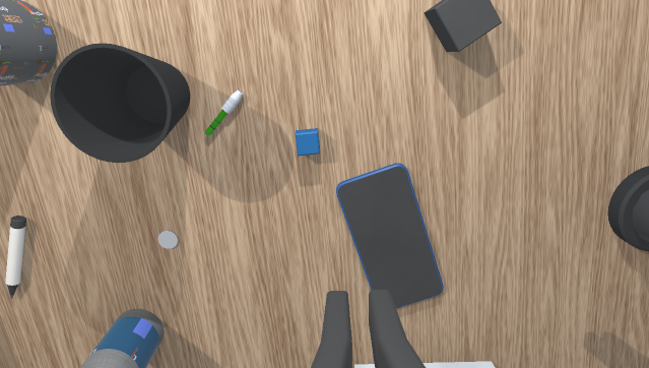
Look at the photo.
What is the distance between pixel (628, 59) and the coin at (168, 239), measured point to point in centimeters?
49.0 cm
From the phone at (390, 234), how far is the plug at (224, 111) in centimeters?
20.7 cm
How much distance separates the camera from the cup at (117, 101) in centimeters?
40.2 cm
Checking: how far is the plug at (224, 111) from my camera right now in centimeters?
41.7 cm
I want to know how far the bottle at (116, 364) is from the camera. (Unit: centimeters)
40.9 cm
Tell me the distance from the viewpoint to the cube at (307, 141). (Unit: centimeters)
41.4 cm
